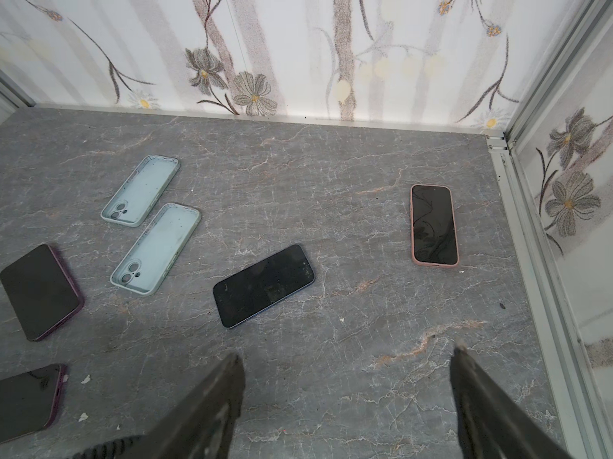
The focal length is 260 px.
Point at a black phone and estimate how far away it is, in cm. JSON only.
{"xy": [264, 285], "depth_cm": 40.0}
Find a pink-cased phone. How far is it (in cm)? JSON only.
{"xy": [433, 224], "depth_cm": 44.7}
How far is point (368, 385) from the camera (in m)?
0.340
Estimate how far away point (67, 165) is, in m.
0.535
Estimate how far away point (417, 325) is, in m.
0.377
